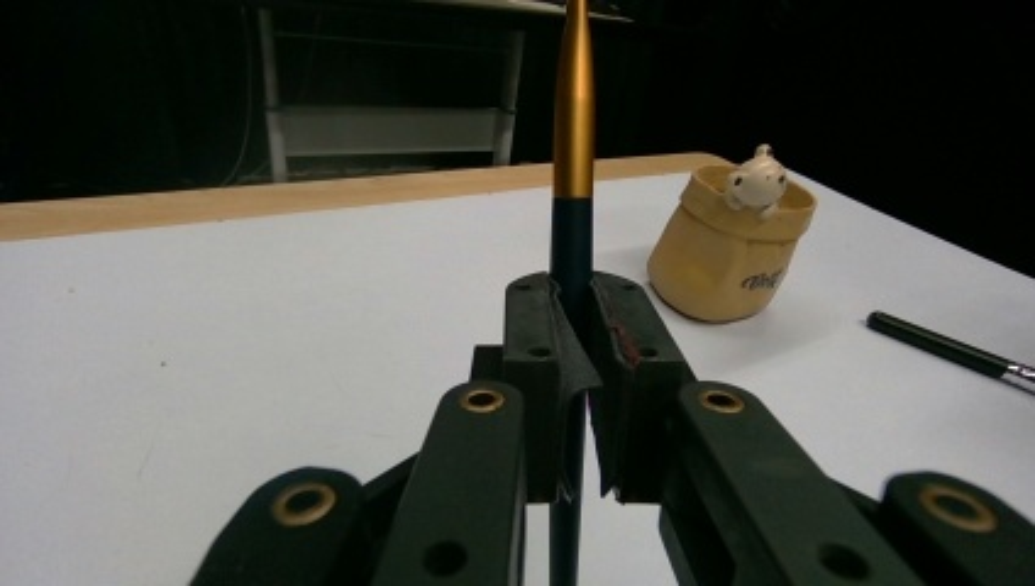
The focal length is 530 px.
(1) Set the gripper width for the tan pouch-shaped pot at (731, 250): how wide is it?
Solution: Best guess: 7.3cm.
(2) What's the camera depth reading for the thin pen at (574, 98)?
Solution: I'd estimate 8.2cm.
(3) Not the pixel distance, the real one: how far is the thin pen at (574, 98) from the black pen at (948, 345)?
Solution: The distance is about 35.9cm.
